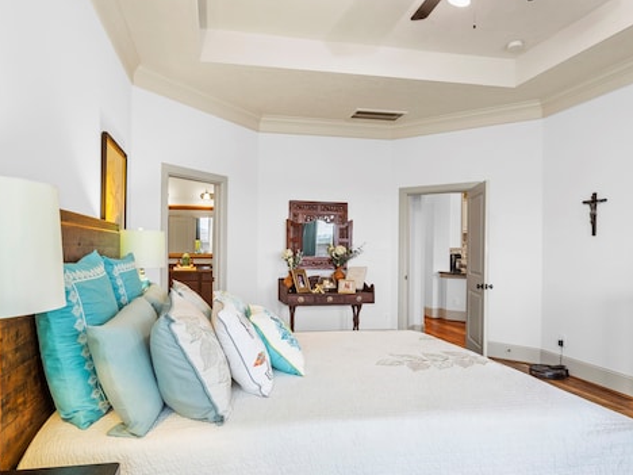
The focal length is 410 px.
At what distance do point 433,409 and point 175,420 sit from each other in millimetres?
927

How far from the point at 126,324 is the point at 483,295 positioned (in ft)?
12.9

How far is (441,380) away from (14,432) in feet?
5.35

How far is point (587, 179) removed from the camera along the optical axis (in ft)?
13.4

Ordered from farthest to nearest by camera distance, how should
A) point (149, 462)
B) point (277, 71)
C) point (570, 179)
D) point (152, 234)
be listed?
point (570, 179)
point (277, 71)
point (152, 234)
point (149, 462)

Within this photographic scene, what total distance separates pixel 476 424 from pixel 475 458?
0.36 feet

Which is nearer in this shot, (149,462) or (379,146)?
(149,462)

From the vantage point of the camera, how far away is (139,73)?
3.49m

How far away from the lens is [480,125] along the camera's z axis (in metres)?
4.81

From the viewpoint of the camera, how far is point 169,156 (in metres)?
3.74

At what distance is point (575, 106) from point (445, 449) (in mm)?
4017

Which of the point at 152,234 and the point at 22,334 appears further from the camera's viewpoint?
the point at 152,234

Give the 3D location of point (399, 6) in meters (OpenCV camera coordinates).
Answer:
(0.61, -1.73, 3.20)

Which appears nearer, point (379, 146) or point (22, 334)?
point (22, 334)

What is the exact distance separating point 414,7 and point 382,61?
62cm

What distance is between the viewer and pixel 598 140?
13.0 ft

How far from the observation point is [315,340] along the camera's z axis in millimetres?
2626

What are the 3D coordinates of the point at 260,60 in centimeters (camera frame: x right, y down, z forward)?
(-49, -150, 351)

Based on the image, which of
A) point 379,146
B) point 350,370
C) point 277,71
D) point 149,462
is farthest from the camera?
point 379,146

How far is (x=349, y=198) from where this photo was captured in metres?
5.06

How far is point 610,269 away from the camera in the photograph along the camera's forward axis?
149 inches

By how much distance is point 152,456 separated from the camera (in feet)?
3.89

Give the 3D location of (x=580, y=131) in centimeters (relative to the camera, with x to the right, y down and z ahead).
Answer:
(252, -100, 416)
